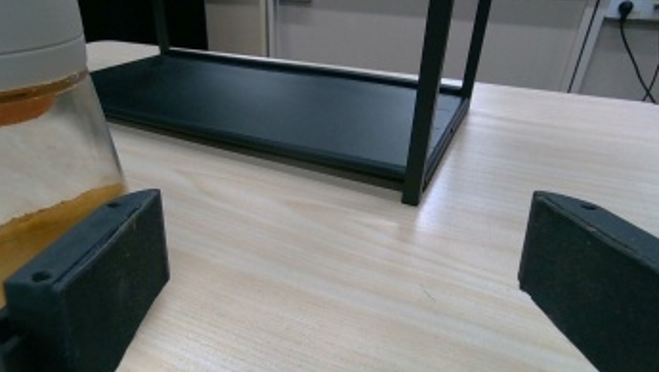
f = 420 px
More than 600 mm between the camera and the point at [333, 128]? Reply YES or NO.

NO

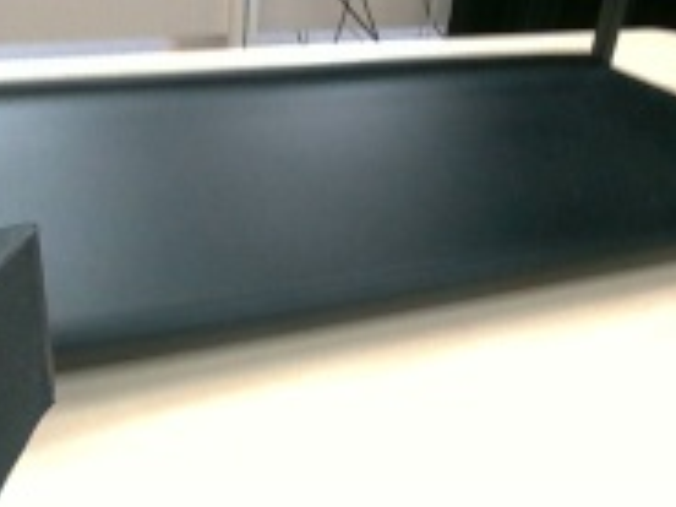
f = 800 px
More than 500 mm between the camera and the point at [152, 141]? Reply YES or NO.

NO

